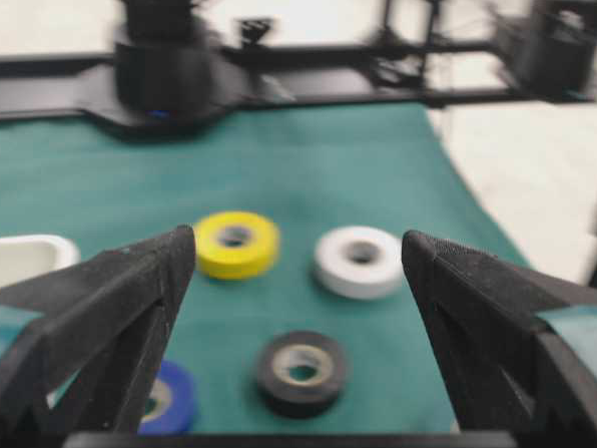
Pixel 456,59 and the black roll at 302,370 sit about 68.6 centimetres from each other.
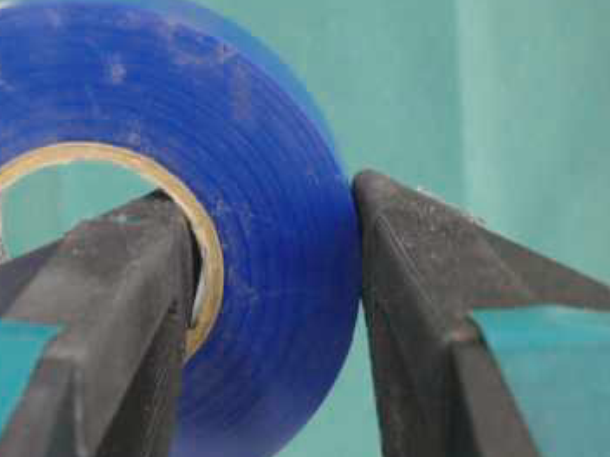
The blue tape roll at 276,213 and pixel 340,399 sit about 27.1 centimetres from each other.
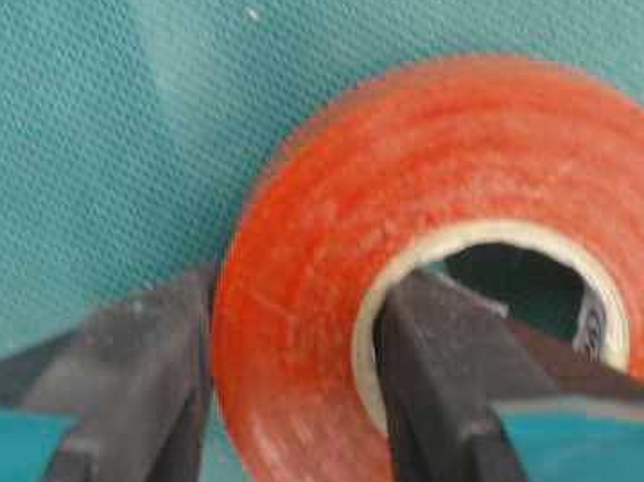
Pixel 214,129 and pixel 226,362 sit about 4.2 centimetres from each other.
